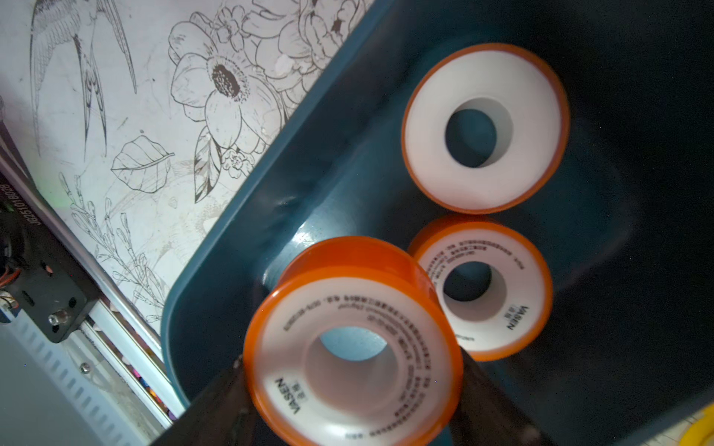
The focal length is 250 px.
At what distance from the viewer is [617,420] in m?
0.10

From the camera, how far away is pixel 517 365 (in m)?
0.14

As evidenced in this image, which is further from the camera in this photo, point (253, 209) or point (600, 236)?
point (600, 236)

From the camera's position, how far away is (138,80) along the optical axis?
18.0 centimetres

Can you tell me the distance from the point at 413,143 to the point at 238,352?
14.3 cm

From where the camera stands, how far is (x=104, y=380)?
0.23m

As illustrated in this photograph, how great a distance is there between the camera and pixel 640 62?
0.10m

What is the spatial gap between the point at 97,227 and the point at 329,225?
0.20 metres

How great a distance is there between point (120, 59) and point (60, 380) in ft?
0.93

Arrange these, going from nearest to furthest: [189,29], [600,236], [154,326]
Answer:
[600,236]
[189,29]
[154,326]

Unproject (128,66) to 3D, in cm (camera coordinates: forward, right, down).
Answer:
(17.9, -15.9, -10.2)

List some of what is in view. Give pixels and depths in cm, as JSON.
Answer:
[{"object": "storage box", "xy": [238, 216], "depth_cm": 10.6}, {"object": "plain-faced spool", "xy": [428, 132], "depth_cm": 12.2}, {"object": "printed spool", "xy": [518, 296], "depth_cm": 12.4}]

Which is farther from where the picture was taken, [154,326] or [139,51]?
[154,326]

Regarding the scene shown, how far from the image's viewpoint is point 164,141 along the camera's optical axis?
18.3cm

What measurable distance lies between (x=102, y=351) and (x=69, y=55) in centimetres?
23.0

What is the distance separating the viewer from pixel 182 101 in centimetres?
17.5

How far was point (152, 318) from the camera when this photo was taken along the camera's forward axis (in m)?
0.21

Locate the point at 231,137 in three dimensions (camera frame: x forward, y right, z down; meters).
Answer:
(0.172, -0.082, -0.052)
